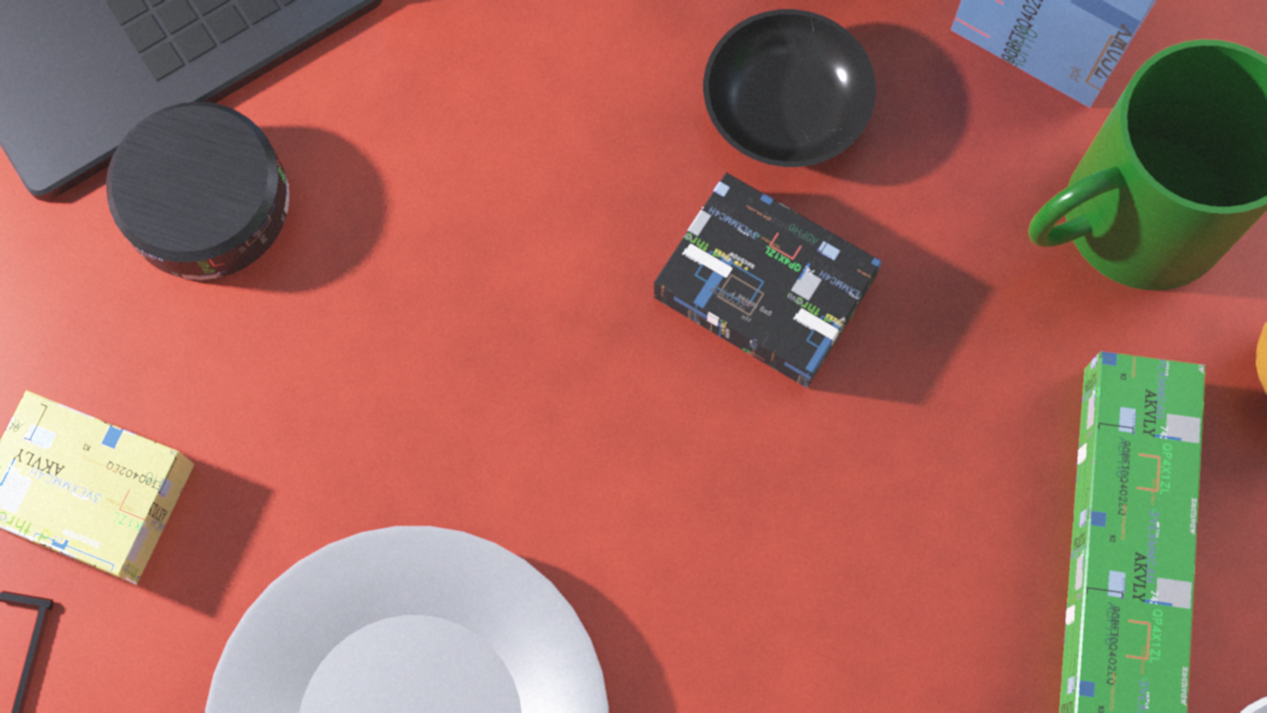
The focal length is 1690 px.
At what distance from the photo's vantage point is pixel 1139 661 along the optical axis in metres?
0.762

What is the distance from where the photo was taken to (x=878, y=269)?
0.833 m

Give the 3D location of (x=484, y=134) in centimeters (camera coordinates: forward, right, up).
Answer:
(87.3, -7.7, 11.5)

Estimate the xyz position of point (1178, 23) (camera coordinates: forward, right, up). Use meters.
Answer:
(0.886, 0.285, 0.174)

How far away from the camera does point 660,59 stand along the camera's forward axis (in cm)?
88.4

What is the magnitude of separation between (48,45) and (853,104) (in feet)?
1.366

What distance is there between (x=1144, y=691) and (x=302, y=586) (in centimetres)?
38.8

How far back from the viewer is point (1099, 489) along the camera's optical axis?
0.784 m

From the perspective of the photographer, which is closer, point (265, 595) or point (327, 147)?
point (265, 595)

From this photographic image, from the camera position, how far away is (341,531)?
0.816 m

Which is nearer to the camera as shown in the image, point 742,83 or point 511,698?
point 511,698

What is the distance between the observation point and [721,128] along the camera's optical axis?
0.848 metres

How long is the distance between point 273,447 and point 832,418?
0.274 meters

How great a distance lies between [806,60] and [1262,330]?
0.262 meters

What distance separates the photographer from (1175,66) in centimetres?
78.4

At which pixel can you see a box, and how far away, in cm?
[766, 279], 82.1 cm

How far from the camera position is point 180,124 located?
83.9 centimetres
